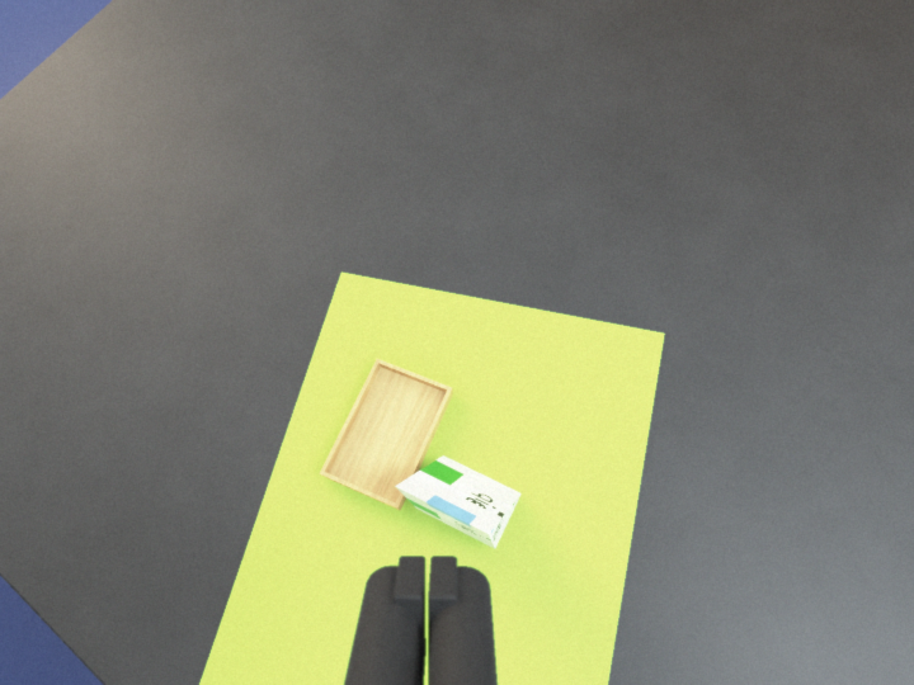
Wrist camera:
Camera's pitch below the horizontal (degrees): 68
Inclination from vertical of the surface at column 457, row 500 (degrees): 26
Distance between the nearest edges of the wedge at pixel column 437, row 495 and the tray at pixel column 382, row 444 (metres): 0.008
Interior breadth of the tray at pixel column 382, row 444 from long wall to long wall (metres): 0.049
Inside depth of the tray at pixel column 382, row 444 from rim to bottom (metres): 0.008
